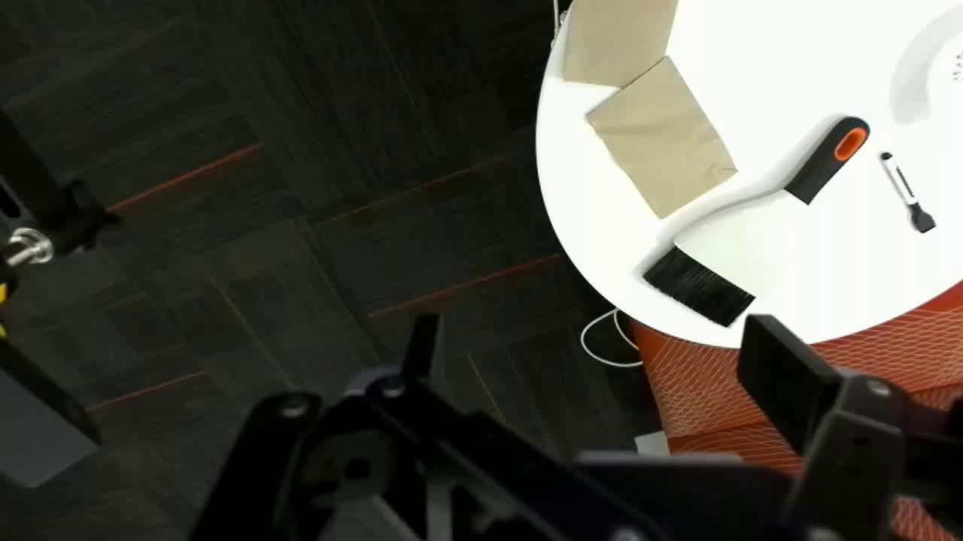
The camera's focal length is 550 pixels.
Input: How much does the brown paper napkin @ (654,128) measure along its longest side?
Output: 15.8cm
